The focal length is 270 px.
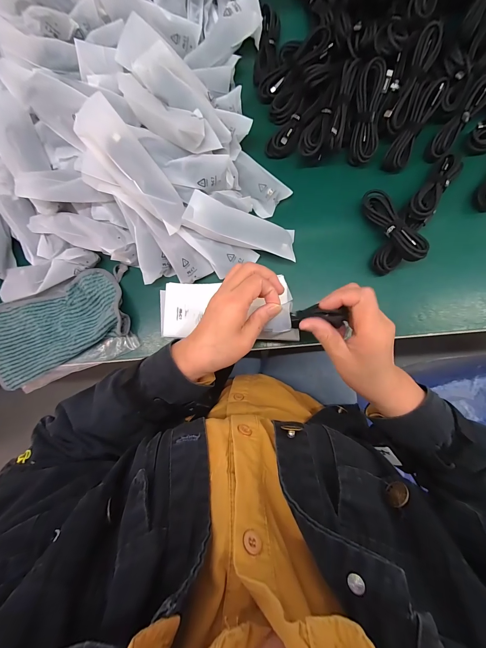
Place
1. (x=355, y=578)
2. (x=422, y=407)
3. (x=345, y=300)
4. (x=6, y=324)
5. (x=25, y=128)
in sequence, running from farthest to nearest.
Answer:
(x=6, y=324) > (x=25, y=128) > (x=422, y=407) > (x=345, y=300) > (x=355, y=578)

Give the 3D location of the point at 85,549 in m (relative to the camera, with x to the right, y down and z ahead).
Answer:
(-0.099, 0.142, 0.171)

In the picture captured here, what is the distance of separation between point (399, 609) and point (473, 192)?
0.478 m

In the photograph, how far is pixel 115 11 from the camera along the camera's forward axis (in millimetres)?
369

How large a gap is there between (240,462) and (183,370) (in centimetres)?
10.8

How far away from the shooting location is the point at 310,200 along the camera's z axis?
40.7 cm

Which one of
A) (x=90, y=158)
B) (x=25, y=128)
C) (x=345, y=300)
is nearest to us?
(x=345, y=300)

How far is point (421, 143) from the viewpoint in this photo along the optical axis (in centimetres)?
39.1

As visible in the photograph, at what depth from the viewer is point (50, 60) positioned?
13.88 inches

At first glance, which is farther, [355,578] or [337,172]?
[337,172]

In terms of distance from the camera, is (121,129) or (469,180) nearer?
(121,129)

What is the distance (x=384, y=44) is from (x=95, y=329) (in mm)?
529

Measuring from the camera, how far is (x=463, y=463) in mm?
278

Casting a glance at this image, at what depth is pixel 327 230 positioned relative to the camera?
402 millimetres

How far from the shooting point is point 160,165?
1.098ft

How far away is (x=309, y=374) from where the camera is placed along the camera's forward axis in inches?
18.76

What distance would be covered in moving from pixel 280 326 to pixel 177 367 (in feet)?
0.389

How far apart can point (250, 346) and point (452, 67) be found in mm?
434

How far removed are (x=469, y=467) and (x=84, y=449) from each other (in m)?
0.394

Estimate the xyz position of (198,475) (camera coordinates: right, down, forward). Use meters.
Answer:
(-0.035, 0.118, 0.212)

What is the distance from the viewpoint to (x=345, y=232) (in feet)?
1.306

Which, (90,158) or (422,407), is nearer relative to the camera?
(422,407)

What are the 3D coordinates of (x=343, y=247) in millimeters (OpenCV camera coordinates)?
(146, -111, 396)
